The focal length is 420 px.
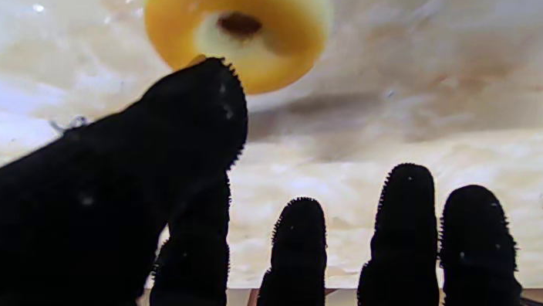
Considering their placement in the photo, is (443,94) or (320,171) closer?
(443,94)

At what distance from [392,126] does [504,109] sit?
0.040 m

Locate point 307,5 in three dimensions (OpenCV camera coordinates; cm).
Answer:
(1.0, -3.9, 11.4)

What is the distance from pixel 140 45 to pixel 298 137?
0.243 ft

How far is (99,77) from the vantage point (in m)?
0.152

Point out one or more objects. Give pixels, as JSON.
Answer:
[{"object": "small yellow ring-shaped mini donut", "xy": [237, 7]}]

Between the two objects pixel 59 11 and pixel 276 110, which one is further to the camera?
pixel 276 110

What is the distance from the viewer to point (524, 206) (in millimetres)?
221

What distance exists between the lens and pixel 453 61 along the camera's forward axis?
137 millimetres

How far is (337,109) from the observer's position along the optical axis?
0.529 ft

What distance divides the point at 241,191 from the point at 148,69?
95 millimetres

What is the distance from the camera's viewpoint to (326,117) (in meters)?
0.165

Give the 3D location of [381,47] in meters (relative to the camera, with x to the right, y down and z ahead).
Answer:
(0.034, -0.033, 0.133)

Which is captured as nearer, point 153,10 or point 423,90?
point 153,10

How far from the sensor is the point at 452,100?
152mm

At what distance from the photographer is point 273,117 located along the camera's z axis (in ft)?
0.548

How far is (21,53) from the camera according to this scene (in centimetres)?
14.4
